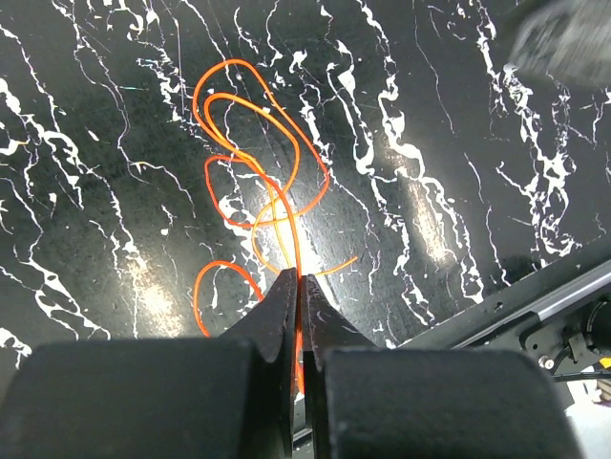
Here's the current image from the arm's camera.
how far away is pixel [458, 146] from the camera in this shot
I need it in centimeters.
The depth is 36.4 cm.
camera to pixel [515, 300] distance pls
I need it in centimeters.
40.5 cm or so.
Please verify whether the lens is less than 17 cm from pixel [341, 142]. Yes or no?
No.
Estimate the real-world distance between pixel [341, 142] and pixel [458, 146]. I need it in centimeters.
Roughly 12.0 cm.
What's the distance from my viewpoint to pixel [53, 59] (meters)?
Roughly 0.290 m.
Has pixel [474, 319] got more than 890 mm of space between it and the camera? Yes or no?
No.
